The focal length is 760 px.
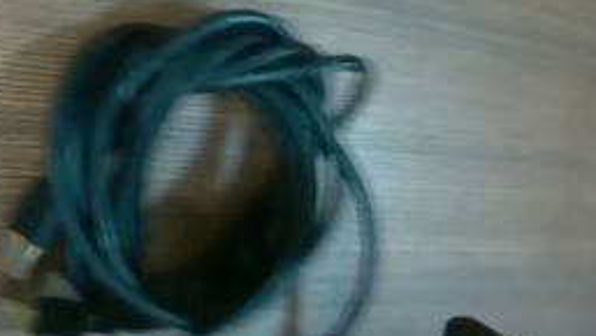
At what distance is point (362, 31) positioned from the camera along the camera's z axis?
1.057 ft

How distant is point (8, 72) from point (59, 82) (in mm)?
18

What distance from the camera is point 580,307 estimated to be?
0.451 metres

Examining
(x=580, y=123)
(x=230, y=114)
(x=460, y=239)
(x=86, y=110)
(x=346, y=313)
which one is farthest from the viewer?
(x=580, y=123)

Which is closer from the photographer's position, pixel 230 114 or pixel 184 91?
pixel 184 91

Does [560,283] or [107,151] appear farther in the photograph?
[560,283]

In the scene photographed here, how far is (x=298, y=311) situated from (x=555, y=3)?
0.674 ft

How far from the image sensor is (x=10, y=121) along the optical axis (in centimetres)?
23.3

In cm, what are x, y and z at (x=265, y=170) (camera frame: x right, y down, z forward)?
(-1.4, 0.1, 30.1)

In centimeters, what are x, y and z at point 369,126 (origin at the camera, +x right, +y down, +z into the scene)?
(2.9, -1.9, 33.3)

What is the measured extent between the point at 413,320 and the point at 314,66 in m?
0.149

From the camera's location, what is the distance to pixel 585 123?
1.411ft

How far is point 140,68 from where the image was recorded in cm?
23.5

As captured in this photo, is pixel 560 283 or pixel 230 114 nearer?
pixel 230 114

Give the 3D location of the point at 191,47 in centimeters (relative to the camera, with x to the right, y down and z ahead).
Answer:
(-3.5, -4.0, 24.5)

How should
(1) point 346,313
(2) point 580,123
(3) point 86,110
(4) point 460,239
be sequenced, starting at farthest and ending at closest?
(2) point 580,123, (4) point 460,239, (1) point 346,313, (3) point 86,110

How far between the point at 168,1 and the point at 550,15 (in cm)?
21.9

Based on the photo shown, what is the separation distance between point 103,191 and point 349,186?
4.98 inches

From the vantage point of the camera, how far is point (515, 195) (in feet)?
1.318

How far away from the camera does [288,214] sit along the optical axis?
28.0cm

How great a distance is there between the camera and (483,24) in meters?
0.368

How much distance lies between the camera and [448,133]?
0.365 meters

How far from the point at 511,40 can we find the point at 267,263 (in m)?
0.184
